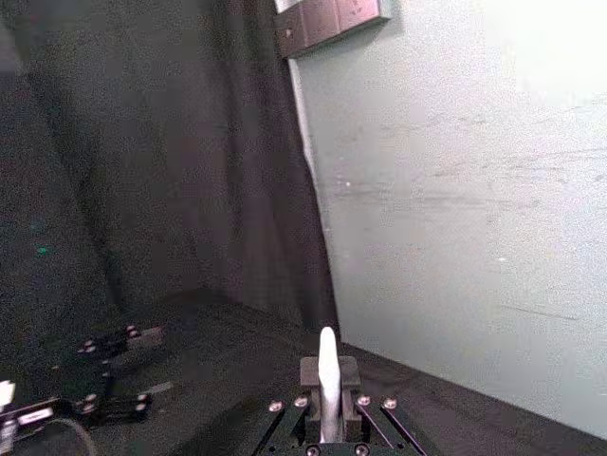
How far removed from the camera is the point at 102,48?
0.663 m

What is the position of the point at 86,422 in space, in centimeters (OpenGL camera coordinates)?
(-19.1, -17.1, -32.6)

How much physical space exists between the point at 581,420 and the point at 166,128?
0.927 meters

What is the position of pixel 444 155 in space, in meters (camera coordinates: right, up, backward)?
(0.248, 0.128, -0.653)

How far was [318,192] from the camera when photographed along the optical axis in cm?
89.5

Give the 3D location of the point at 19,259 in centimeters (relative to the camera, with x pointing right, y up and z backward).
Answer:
(-49.1, -5.4, -64.1)

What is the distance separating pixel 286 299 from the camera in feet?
3.064

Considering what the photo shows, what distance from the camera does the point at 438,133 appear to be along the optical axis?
0.647 meters

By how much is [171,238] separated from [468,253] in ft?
1.924

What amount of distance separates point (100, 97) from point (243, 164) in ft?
0.968

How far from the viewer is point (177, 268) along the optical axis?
0.796 metres

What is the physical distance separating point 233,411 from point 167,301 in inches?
13.35

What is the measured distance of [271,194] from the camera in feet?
2.794

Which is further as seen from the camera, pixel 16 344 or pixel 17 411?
pixel 16 344

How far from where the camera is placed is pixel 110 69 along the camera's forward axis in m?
0.674

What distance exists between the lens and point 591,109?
495mm

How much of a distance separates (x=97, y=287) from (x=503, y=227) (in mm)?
749

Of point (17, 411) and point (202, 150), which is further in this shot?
point (202, 150)

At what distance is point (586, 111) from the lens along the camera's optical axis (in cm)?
49.8

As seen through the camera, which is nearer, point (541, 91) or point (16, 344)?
point (541, 91)

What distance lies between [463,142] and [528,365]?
0.421 metres

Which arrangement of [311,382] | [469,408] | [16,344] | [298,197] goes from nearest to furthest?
[311,382] < [469,408] < [16,344] < [298,197]

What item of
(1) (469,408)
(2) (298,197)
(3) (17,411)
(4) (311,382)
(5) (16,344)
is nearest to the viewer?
(4) (311,382)
